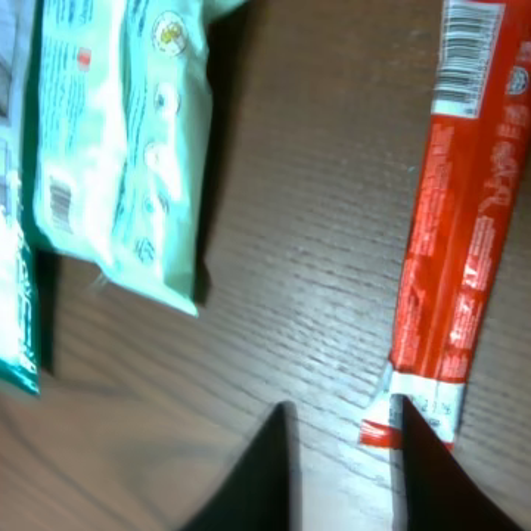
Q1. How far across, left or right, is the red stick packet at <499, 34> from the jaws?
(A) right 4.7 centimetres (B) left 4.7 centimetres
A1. (A)

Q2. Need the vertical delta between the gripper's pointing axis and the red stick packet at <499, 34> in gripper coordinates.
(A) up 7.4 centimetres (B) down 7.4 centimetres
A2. (A)

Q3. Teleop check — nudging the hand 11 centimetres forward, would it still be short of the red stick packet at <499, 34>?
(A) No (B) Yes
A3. (A)

